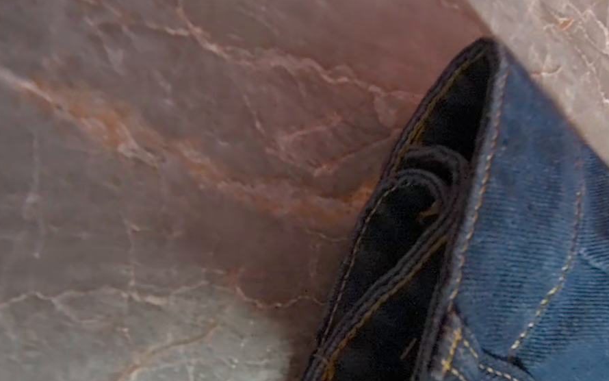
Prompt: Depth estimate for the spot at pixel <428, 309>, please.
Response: 11.4 centimeters

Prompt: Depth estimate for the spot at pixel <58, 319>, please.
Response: 12.4 centimeters

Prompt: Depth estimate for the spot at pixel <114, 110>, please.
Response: 13.2 centimeters

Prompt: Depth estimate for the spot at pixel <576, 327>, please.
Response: 14.4 centimeters

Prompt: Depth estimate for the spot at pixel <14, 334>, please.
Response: 12.1 centimeters

